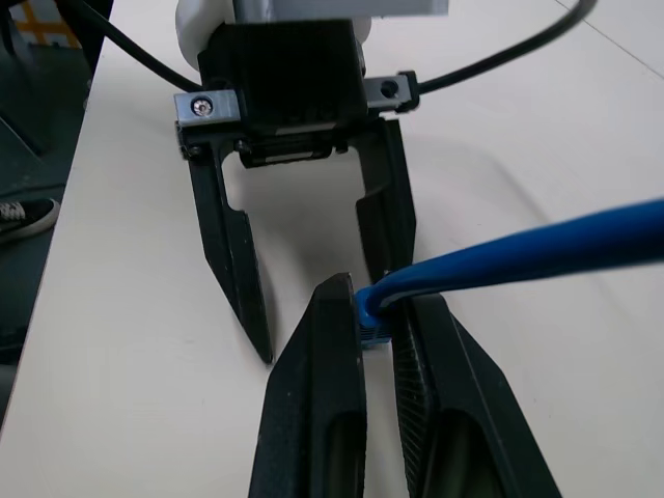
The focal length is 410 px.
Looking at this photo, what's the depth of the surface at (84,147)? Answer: Looks like 207 mm.
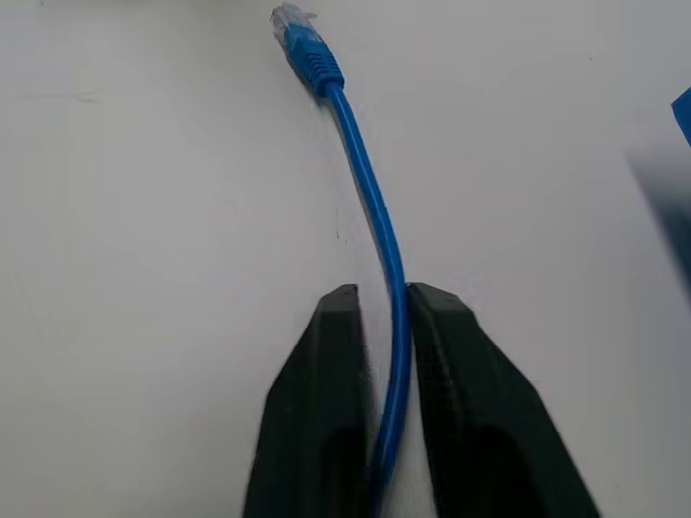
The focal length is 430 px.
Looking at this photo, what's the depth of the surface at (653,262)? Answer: Looks like 139 mm.
